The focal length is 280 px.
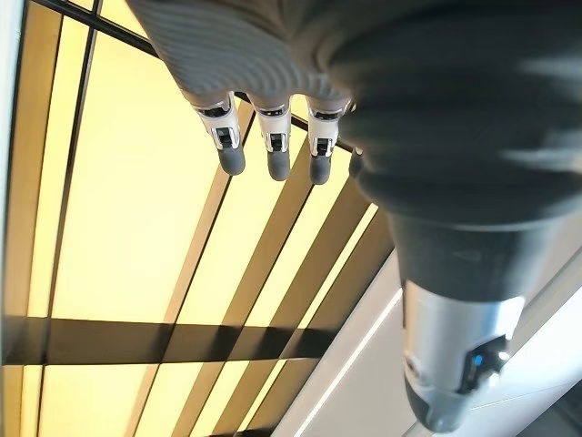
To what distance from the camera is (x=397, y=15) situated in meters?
0.047

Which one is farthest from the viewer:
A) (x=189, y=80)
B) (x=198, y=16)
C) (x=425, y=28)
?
(x=189, y=80)

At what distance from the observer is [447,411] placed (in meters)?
0.077

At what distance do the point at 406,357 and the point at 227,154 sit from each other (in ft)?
0.434

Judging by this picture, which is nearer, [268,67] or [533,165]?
[533,165]

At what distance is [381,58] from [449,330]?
0.060 meters

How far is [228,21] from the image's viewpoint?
69 mm

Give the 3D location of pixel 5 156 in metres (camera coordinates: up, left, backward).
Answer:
(0.110, 0.409, -0.393)

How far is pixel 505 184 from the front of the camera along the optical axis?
0.166 feet

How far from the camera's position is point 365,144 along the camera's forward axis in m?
0.063

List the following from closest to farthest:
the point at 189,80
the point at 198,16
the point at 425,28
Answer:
the point at 425,28, the point at 198,16, the point at 189,80

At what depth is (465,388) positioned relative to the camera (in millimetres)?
72

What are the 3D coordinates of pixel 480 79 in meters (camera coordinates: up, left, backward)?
(0.025, -0.030, -0.046)

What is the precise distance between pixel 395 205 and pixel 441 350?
0.127ft

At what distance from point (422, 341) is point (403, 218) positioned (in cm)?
3.4

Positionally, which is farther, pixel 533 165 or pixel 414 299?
pixel 414 299

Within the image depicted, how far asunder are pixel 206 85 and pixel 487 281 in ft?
0.317

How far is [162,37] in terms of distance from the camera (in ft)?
0.250

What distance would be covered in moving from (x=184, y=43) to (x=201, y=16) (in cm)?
1.1

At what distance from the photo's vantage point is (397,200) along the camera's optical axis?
62mm

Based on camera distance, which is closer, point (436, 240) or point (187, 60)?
point (436, 240)

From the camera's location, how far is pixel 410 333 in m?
0.077

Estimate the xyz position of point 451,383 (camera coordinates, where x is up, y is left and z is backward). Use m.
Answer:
(-0.038, -0.039, -0.073)
